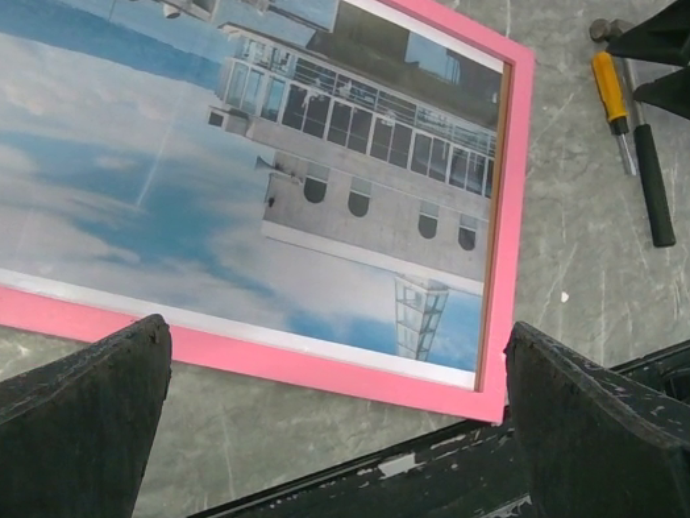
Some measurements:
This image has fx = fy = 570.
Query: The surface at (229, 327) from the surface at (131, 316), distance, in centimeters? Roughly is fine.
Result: Around 6cm, point to point.
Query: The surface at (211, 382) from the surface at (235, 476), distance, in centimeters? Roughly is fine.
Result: Around 6cm, point to point.
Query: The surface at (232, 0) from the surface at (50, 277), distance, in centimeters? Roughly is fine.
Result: Around 23cm, point to point.
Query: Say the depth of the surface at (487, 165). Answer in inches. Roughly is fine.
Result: 19in.
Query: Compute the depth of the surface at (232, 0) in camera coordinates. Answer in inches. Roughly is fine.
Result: Looks like 16in.
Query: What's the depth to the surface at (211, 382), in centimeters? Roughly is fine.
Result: Depth: 37cm.
